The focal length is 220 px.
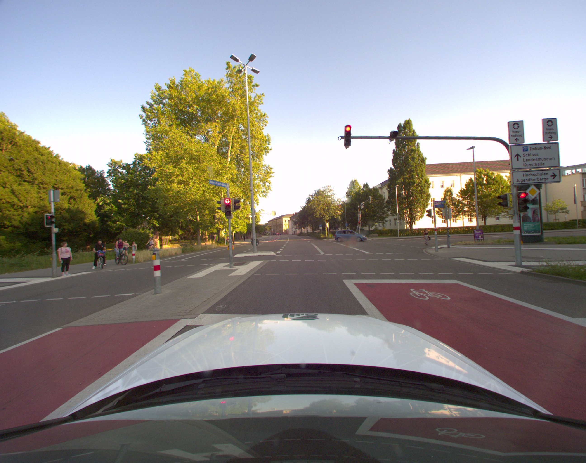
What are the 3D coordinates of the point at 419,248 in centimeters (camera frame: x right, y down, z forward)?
(1032, 150, 1843)

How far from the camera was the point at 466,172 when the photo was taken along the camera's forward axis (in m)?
51.1

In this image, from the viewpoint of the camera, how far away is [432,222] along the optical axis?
5132cm

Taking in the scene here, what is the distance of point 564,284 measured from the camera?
6.17 meters

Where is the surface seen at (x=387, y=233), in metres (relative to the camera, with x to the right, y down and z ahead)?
(17.42, 0.56, 42.47)

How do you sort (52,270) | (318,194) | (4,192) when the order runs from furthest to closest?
(318,194)
(4,192)
(52,270)

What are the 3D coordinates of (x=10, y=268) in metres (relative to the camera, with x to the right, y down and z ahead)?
(-17.24, 2.28, 13.20)

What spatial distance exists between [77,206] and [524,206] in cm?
4632

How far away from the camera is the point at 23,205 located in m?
23.8

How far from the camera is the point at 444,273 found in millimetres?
7745

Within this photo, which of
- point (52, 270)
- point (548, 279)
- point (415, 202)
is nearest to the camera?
point (548, 279)

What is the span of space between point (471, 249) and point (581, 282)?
33.8 ft

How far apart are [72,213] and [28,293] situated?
26.6 meters

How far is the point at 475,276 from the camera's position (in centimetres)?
719

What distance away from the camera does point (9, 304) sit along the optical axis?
6071 millimetres

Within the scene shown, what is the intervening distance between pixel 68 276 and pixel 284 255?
11.4 meters

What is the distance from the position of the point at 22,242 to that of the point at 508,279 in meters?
41.3

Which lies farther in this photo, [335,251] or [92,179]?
[92,179]

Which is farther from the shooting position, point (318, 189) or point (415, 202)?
point (318, 189)

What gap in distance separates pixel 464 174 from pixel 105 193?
79451 mm

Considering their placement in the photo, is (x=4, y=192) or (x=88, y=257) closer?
(x=88, y=257)

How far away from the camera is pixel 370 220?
46971mm

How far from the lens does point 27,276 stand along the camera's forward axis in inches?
454
